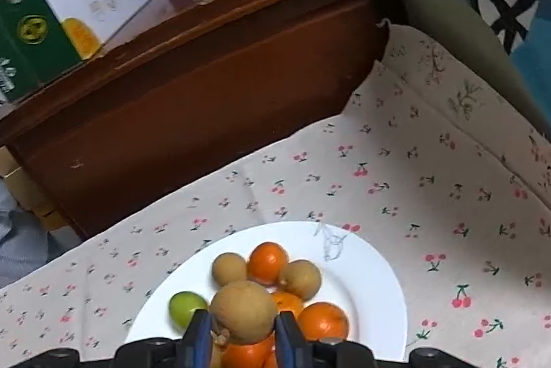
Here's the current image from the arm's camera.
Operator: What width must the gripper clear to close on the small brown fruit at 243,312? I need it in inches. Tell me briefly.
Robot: The small brown fruit at 243,312 is roughly 0.8 inches across.
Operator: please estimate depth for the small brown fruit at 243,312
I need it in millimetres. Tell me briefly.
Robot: Measured from the camera, the small brown fruit at 243,312 is 145 millimetres away.
